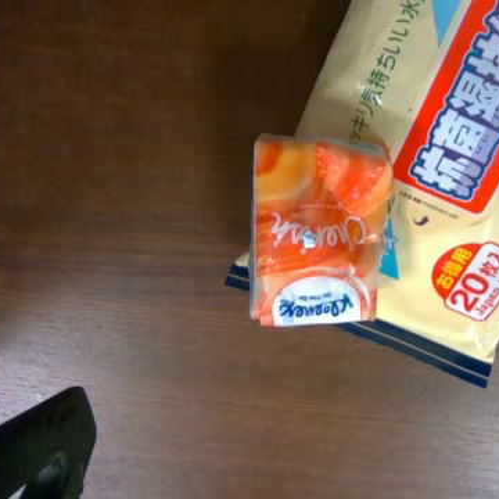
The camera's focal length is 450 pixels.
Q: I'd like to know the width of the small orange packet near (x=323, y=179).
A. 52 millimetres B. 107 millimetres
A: A
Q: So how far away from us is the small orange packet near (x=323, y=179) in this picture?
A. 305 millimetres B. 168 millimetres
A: B
